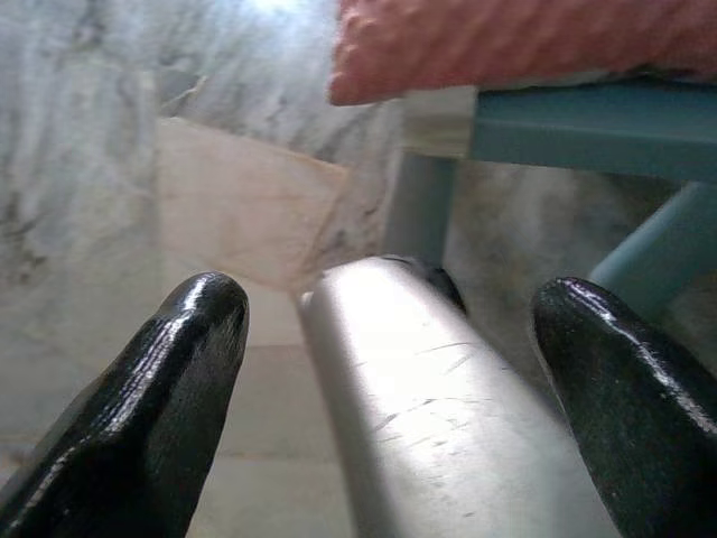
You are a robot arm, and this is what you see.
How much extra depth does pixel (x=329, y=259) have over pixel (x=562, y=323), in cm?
Close to 53.4 cm.
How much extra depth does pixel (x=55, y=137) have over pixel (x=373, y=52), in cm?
Close to 48.0 cm.
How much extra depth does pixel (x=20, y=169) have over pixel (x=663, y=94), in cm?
Close to 43.5 cm.
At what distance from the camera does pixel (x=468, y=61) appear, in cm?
That's 27.7 cm.
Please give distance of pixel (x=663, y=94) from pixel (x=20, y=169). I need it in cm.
approx 87.3 cm
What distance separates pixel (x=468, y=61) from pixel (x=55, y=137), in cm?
Just about 76.7 cm.
